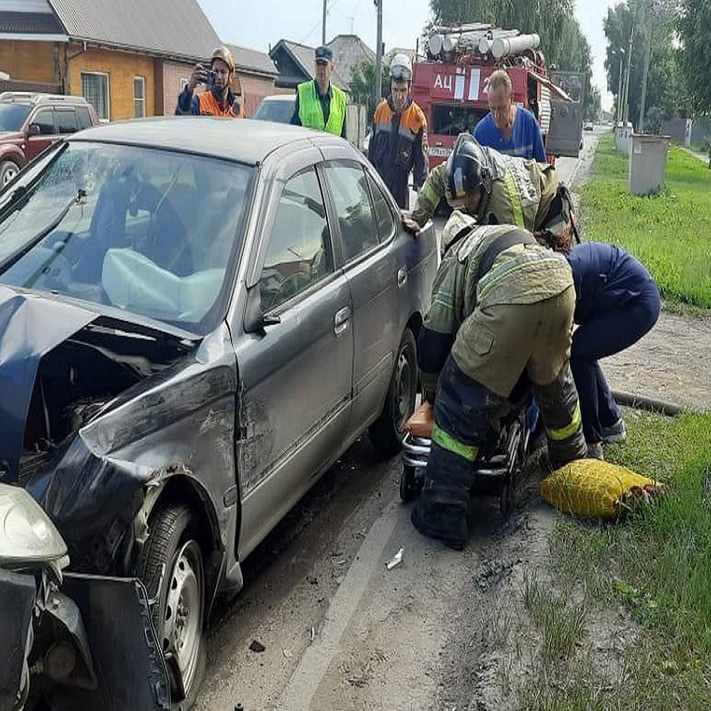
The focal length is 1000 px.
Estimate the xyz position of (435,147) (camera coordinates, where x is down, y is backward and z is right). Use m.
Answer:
(-3.70, -17.75, 1.42)

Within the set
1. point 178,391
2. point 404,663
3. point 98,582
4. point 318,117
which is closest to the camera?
point 98,582

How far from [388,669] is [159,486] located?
1.26m

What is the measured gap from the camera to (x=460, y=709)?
3365mm

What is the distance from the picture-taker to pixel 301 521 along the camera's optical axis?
187 inches

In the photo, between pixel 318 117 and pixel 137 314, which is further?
pixel 318 117

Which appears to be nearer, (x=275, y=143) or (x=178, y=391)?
(x=178, y=391)

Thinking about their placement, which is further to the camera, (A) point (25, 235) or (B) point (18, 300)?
(A) point (25, 235)

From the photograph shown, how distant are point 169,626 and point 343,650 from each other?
933 mm

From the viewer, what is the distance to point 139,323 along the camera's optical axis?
338cm

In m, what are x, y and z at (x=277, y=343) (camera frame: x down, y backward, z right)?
(-0.04, -3.72, -0.29)

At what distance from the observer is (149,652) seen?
2604 mm

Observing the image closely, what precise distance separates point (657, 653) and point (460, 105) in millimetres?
15466

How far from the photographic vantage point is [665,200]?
20.3 m

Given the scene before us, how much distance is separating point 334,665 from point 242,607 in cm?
54

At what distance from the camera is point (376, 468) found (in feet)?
18.0

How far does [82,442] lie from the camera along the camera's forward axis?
2732 mm

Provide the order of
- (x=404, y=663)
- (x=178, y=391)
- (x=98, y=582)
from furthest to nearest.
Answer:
1. (x=404, y=663)
2. (x=178, y=391)
3. (x=98, y=582)

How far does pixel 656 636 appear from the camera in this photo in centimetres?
358

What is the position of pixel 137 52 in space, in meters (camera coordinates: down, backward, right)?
(-9.66, -31.73, -6.94)

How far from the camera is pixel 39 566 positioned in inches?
92.4

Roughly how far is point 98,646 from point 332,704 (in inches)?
41.9

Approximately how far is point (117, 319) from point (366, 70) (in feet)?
164
